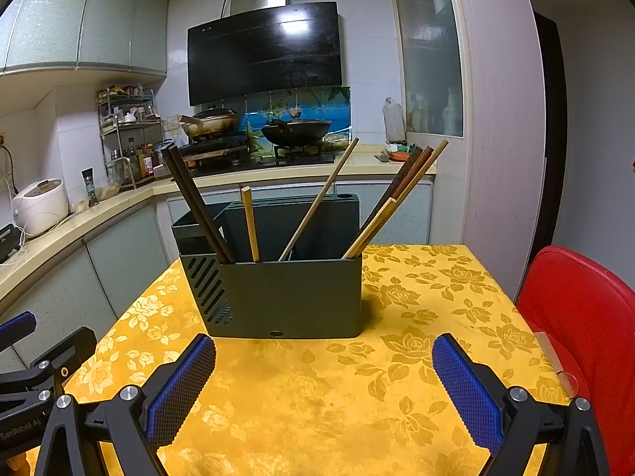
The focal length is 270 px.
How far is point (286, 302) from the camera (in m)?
0.31
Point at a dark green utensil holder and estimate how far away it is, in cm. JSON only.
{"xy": [306, 297], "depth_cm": 30.2}
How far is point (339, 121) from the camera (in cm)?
134.7
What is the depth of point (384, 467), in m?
0.18
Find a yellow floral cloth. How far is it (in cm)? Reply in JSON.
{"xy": [299, 433], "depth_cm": 21.8}
